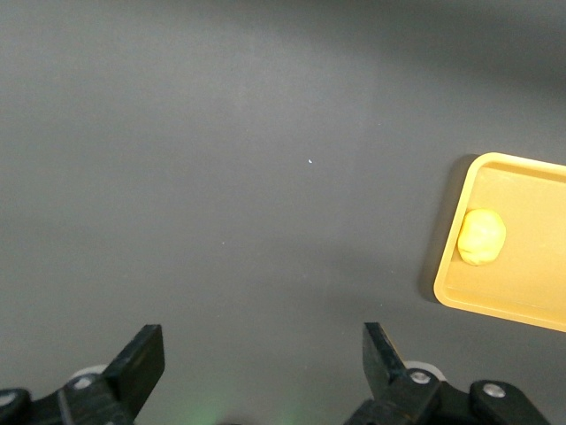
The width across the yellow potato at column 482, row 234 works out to 6.7cm.
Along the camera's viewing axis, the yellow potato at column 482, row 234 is 53.4cm out.
